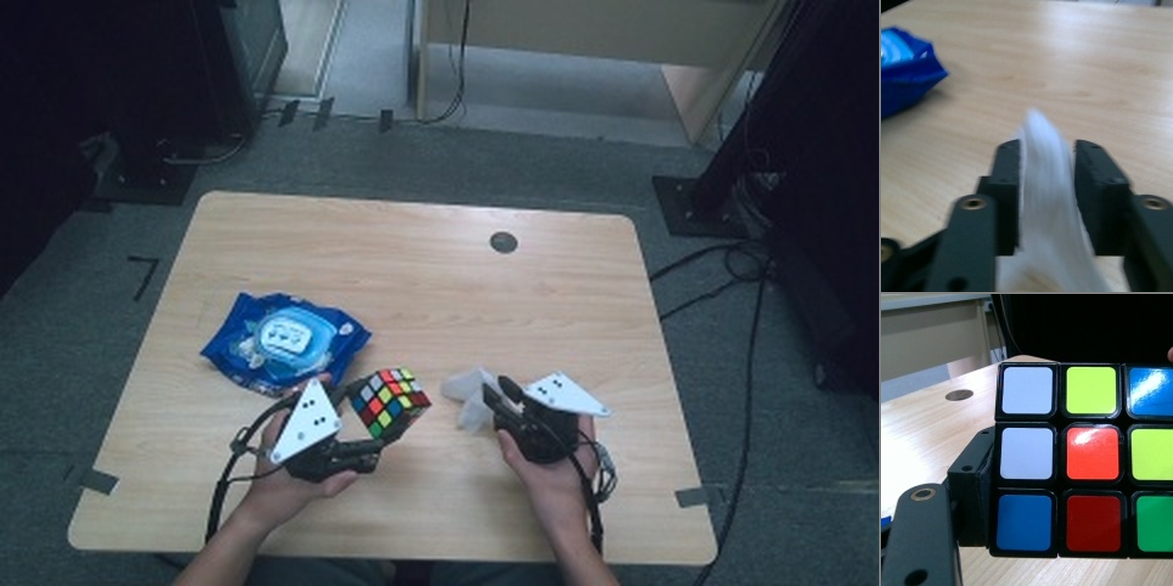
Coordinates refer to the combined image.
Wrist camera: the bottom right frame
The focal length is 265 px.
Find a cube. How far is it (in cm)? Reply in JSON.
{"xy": [1092, 461], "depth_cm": 8.3}
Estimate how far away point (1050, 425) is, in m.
0.086
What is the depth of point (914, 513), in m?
0.063
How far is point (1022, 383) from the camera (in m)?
0.088
